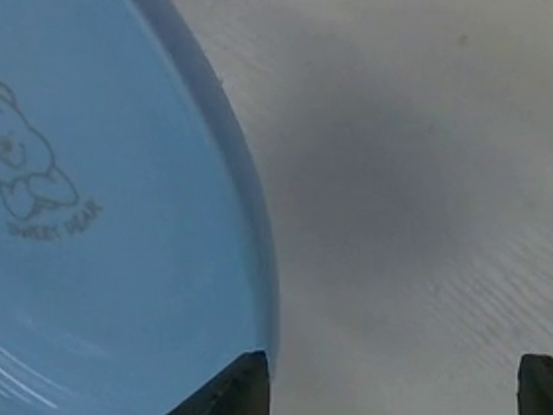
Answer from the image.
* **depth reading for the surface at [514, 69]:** 12.5 in
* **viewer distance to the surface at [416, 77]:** 13.3 in
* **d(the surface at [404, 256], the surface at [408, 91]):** 2.9 in
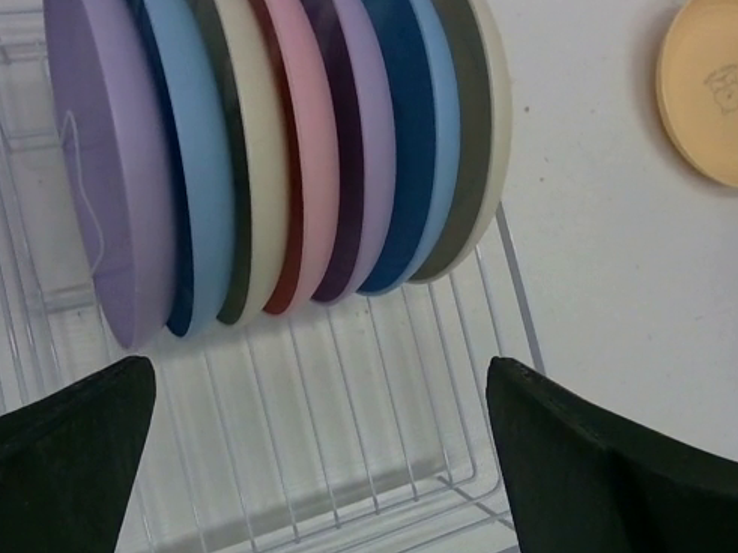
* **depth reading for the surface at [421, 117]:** 10.5 in
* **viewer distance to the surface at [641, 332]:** 20.8 in
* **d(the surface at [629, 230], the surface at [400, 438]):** 11.2 in
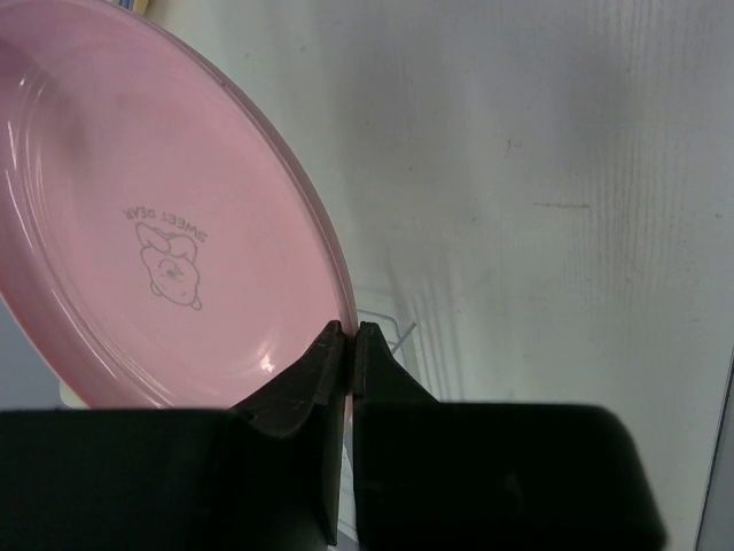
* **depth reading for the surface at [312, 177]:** 14.5 in
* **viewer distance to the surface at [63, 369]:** 8.5 in
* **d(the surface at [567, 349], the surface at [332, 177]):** 8.4 in
